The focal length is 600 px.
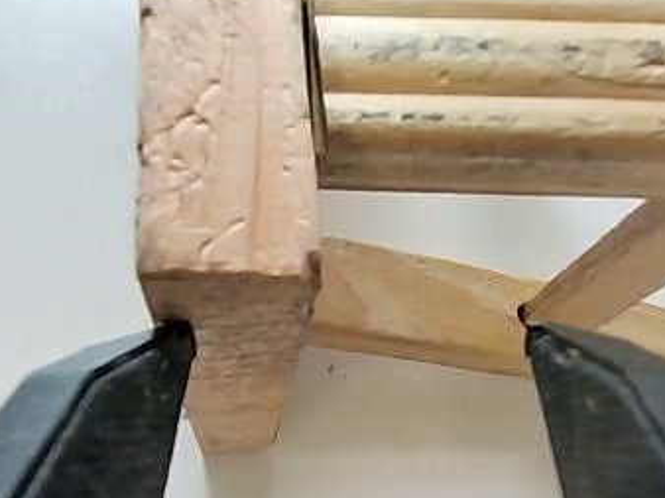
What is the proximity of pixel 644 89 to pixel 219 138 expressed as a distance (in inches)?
2.46

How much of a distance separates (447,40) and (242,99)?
3.2cm

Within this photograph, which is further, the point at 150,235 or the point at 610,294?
the point at 610,294

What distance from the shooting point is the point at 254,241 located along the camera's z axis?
0.082m

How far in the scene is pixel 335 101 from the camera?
0.093 meters

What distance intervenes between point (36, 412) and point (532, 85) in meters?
0.078

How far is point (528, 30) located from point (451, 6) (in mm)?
13

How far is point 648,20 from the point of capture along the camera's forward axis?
92mm

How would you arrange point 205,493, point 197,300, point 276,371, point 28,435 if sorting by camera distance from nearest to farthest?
point 28,435, point 197,300, point 276,371, point 205,493

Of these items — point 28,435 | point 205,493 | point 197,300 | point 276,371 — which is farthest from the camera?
point 205,493

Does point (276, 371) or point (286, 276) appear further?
point (276, 371)

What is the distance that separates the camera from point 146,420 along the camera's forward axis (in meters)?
0.083

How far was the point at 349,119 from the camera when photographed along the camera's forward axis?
3.62 inches

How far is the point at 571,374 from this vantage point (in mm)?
78

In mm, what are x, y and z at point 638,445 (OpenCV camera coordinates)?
(33, 21, 61)

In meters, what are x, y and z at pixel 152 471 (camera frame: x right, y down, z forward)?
(-0.025, 0.031, 0.083)

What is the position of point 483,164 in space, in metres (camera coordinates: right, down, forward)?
(0.023, -0.013, 0.090)

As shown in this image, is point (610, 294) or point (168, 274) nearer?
point (168, 274)

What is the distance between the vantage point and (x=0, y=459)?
0.202ft

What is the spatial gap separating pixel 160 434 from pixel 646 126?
83 millimetres

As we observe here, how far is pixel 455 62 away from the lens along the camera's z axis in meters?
0.092

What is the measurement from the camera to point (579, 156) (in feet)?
0.286

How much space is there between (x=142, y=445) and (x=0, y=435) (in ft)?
0.065
